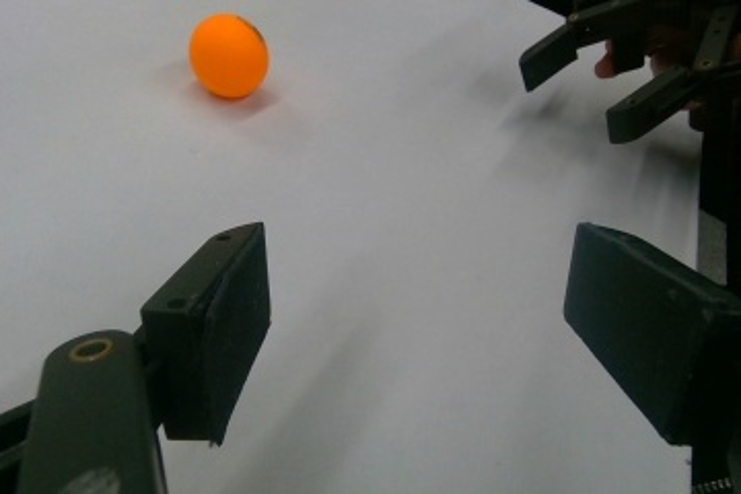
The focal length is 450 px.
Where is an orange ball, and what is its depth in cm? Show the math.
Position in the image: (229, 52)
Edge pixels: (190, 56), (266, 56)
Size in pixels = 266 − 190 = 76 px
Actual size ≈ 3.7 cm
Depth = focal length × actual size / size in pixels = 450 × 3.7 / 76 = 21.9 cm
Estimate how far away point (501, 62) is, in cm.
35.0
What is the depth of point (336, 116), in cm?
25.7
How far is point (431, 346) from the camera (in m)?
0.178
